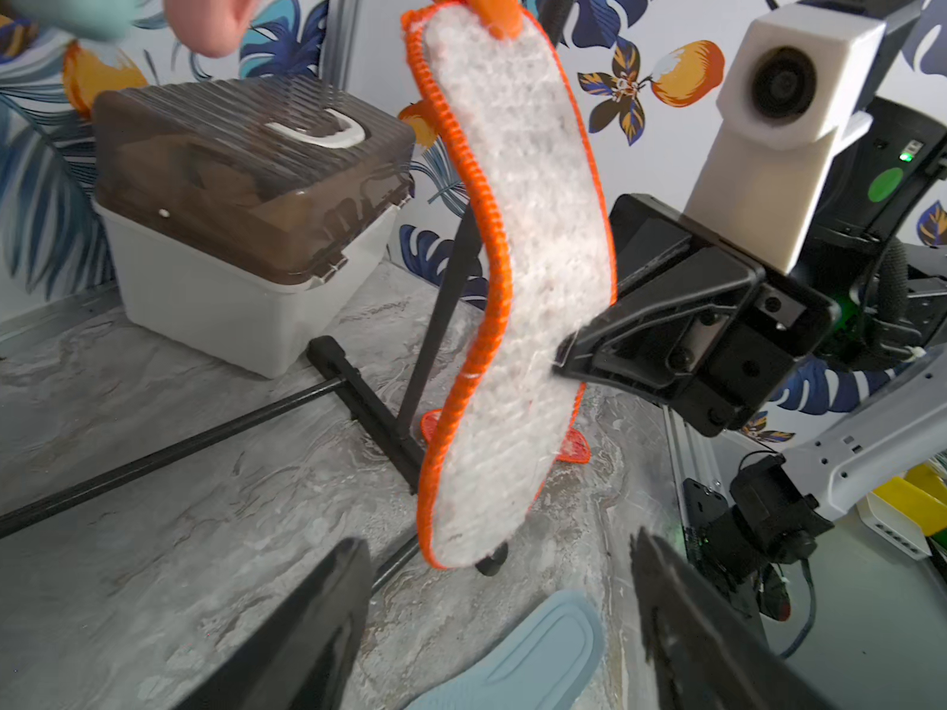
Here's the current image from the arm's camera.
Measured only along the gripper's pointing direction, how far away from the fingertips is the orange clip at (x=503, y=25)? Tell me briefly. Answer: The axial distance from the jaws to the orange clip at (x=503, y=25) is 7.2 centimeters.
